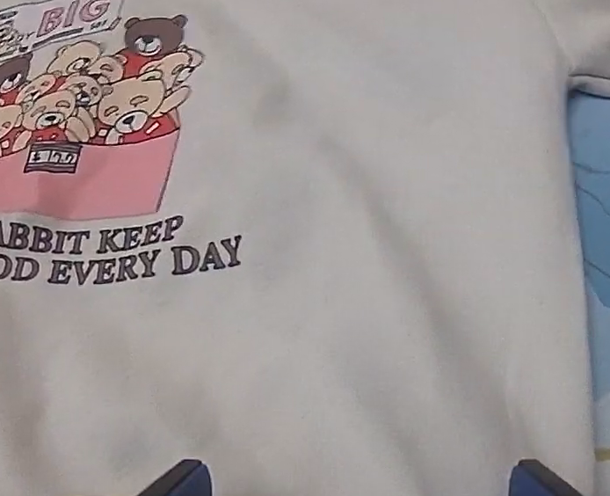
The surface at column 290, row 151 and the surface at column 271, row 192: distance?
2.1 cm
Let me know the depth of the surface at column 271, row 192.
25.6 cm
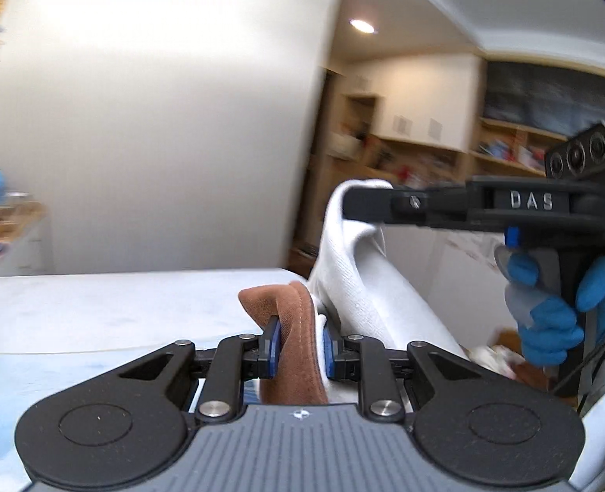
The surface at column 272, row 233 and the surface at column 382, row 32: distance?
224.1 cm
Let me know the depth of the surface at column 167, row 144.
105.0 cm
